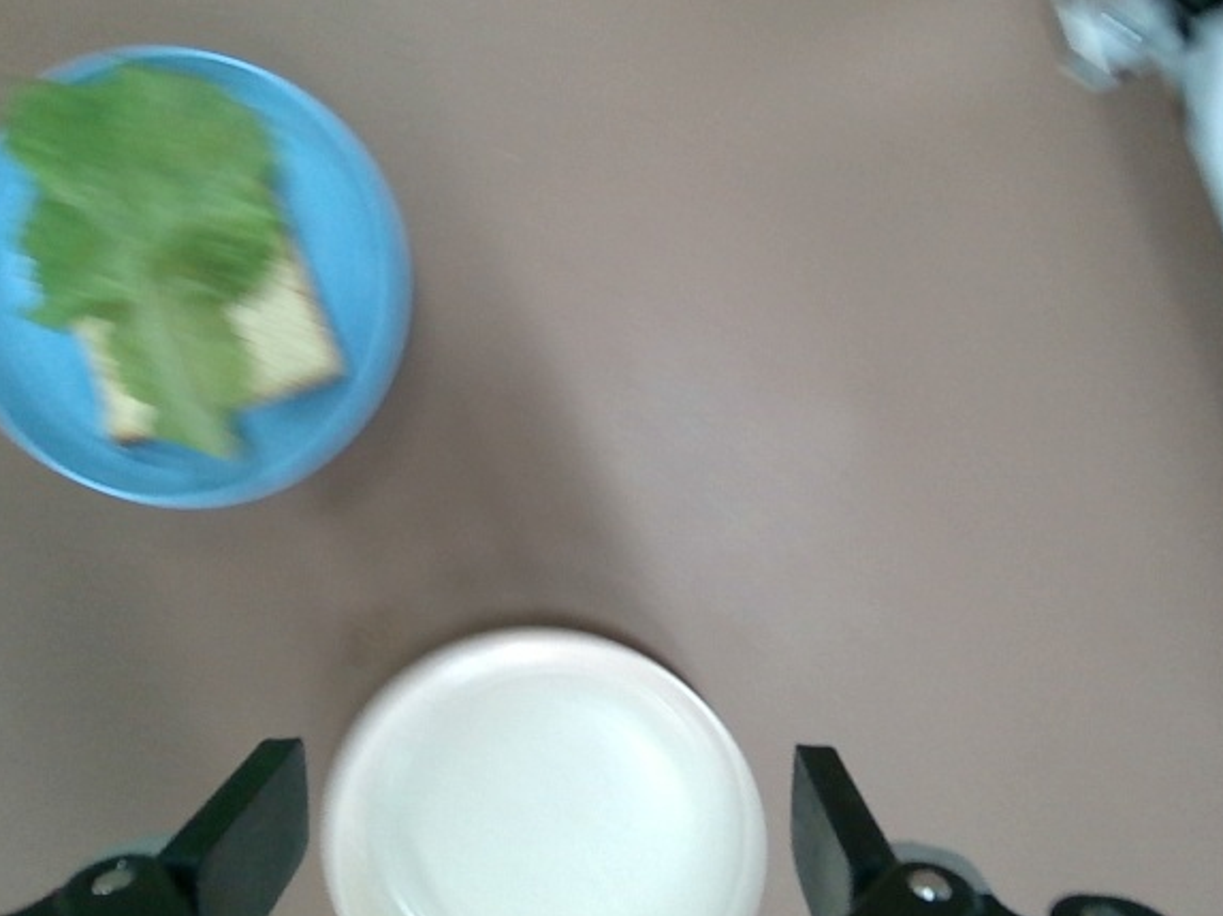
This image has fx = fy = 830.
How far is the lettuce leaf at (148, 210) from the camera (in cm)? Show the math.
Physical size: about 16.3 cm
Edges: (127, 64), (183, 442)
Apparent size = sqrt((183 - 127)^2 + (442 - 64)^2) = 382 px
Distance from the camera = focal length * physical size / apparent size = 830 * 16.3 / 382 = 35.4 cm
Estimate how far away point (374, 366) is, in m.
0.37
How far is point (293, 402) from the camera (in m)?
0.38
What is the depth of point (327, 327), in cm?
37.5
